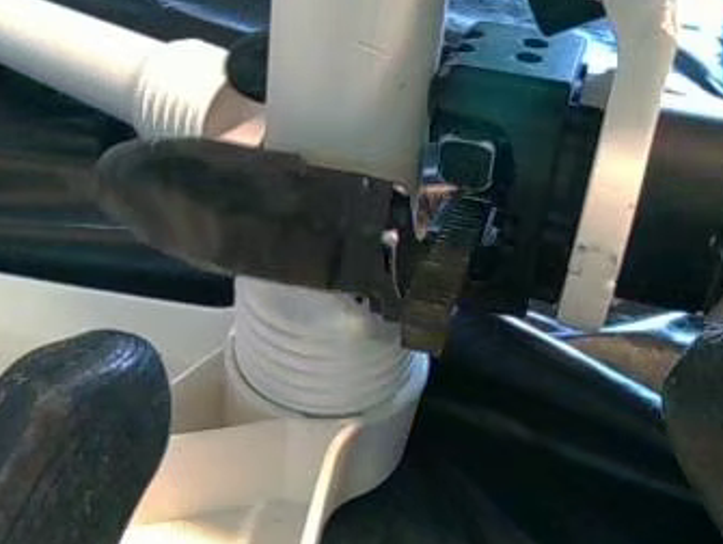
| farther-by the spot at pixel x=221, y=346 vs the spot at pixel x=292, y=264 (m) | 0.04 |
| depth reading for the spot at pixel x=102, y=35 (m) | 0.31 |
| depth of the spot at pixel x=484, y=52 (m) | 0.17 |
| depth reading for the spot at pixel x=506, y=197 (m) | 0.17 |
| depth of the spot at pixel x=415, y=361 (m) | 0.21 |
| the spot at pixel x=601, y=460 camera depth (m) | 0.23 |
